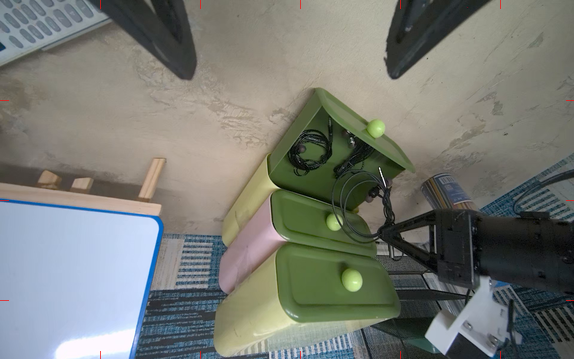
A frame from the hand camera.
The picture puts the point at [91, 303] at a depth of 9 inches.
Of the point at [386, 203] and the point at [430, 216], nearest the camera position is the point at [430, 216].
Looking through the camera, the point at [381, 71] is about 10 inches away.
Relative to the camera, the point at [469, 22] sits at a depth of 9 inches.
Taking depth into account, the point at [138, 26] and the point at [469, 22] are 13 inches apart.
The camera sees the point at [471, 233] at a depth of 8 inches.
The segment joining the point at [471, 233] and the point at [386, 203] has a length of 4 inches.
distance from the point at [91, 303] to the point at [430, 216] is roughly 16 inches
